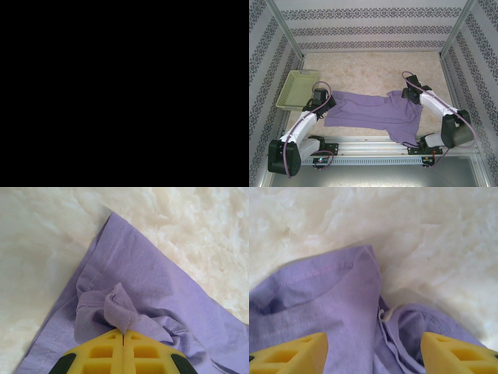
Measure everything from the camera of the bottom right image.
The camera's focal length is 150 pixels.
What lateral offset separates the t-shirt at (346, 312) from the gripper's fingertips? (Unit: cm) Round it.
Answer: left by 3 centimeters
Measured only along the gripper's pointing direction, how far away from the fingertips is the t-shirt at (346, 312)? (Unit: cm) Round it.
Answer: about 6 centimeters
